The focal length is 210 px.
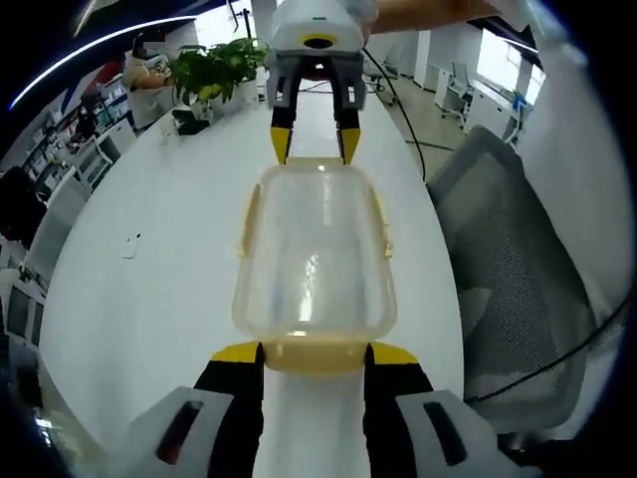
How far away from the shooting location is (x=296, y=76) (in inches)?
6.03

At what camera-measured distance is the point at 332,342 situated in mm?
113

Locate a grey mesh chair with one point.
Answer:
(509, 260)

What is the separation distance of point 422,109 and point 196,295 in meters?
3.68

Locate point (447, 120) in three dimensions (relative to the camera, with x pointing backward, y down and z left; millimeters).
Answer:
(-2326, -1925, -2034)

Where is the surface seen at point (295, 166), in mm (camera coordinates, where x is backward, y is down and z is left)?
(-208, -83, 21)

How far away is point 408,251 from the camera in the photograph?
29.0cm

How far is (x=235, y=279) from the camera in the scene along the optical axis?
277 mm

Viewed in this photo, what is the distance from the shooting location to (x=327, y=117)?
529 mm

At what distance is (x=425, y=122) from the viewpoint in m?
2.20

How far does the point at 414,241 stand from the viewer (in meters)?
0.30

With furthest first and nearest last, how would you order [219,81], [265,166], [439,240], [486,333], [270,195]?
[219,81] > [265,166] > [439,240] > [486,333] > [270,195]

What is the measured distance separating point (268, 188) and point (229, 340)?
189 millimetres

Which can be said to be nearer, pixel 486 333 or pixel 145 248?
pixel 486 333

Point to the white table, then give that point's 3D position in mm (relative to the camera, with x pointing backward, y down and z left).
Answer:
(149, 260), at (-299, 25, 303)

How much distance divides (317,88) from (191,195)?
71.4 cm

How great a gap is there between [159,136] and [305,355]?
0.97 m

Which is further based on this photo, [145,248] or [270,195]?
[145,248]

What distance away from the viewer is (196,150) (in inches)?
18.97

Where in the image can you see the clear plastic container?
(314,249)
